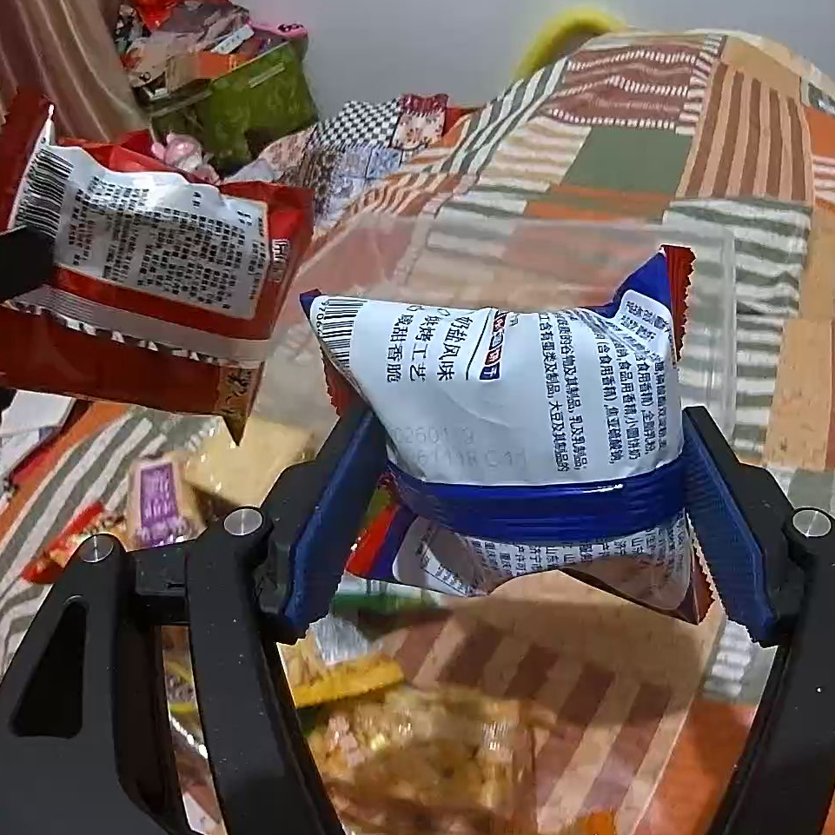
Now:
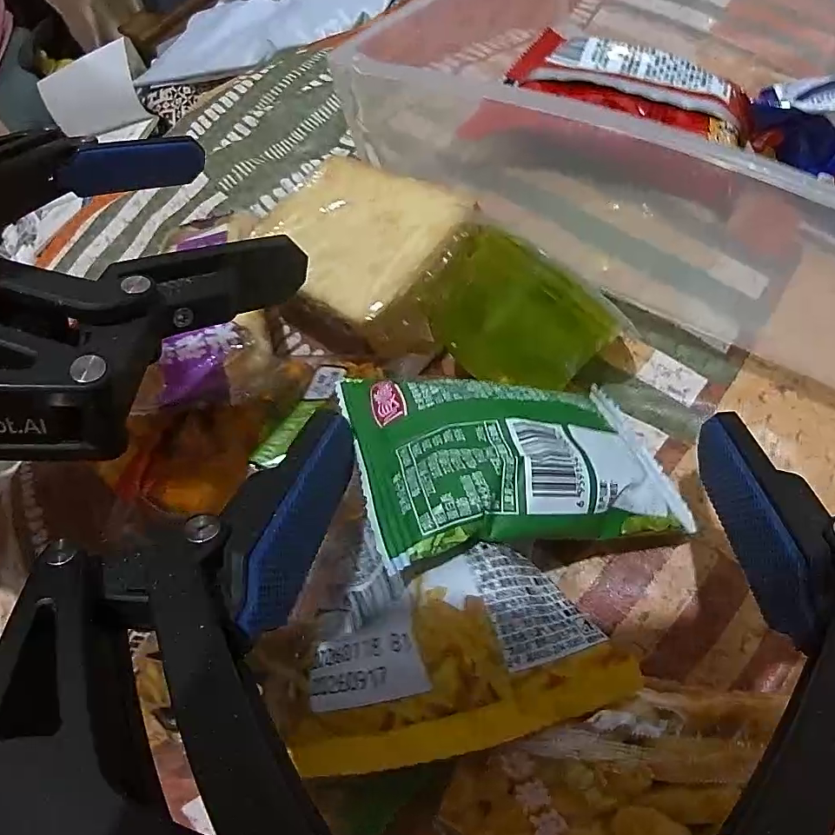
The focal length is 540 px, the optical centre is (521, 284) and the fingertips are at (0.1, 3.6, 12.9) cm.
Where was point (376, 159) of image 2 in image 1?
[256, 411]
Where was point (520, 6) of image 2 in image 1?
[357, 271]
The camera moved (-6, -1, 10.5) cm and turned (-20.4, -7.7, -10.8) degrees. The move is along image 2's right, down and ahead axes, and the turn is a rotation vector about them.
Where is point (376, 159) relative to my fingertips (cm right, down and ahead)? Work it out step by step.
In image 1: (256, 411)
Lens distortion: too large to triangulate
Depth ~ 19.1 cm
Right of the camera ~ -5.4 cm
Down from the camera ~ -4.6 cm
Offset = (right, down, depth) - fingertips = (-5.4, -4.6, 19.1) - (0.1, 3.6, 12.9) = (-5.5, -8.2, 6.2) cm
Would closing now pinch that exact spot? no
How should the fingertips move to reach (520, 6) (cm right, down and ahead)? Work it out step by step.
In image 1: (357, 271)
Lens distortion: too large to triangulate
Depth ~ 23.7 cm
Right of the camera ~ -0.1 cm
Down from the camera ~ -13.5 cm
Offset = (right, down, depth) - fingertips = (-0.1, -13.5, 23.7) - (0.1, 3.6, 12.9) = (-0.2, -17.1, 10.8) cm
Would closing now pinch that exact spot? no
